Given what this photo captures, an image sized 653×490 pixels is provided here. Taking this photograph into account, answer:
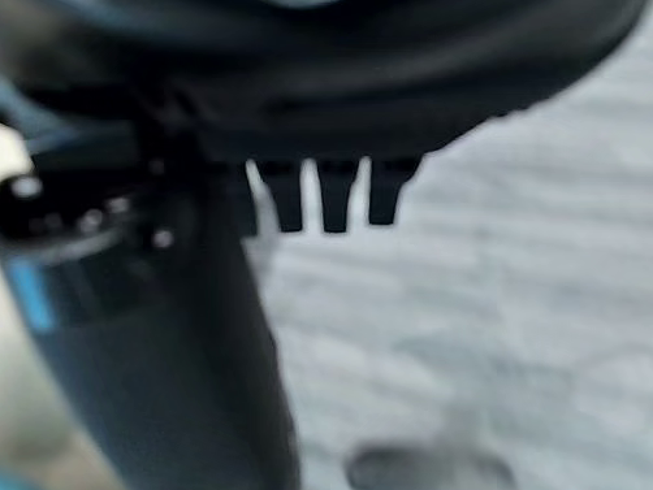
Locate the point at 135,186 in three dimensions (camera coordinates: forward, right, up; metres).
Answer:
(0.062, -0.030, 0.009)

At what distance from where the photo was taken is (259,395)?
0.078 meters

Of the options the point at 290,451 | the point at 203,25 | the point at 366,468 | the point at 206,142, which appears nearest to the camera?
the point at 203,25

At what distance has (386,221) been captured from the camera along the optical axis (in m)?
0.141

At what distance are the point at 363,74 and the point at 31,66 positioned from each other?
4.2 centimetres

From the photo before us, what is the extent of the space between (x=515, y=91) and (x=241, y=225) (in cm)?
8.0

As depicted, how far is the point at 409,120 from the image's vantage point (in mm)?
58

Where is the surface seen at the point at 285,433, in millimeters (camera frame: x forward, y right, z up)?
(88, -9, -42)

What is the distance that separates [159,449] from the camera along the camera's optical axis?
69 mm

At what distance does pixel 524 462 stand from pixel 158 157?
21.89 inches

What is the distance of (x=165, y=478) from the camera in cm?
7.4

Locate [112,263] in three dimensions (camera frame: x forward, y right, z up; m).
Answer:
(0.056, -0.030, -0.003)

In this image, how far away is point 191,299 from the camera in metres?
0.062

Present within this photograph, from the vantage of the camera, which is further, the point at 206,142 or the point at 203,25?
the point at 206,142

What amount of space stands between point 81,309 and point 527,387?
1.864 ft

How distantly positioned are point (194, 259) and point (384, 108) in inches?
1.46

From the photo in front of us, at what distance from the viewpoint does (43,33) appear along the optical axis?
0.146 ft

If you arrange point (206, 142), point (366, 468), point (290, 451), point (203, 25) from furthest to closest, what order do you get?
point (366, 468), point (290, 451), point (206, 142), point (203, 25)

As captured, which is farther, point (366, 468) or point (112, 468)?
point (366, 468)

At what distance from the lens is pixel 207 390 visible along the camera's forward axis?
68 mm

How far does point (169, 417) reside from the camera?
0.220ft
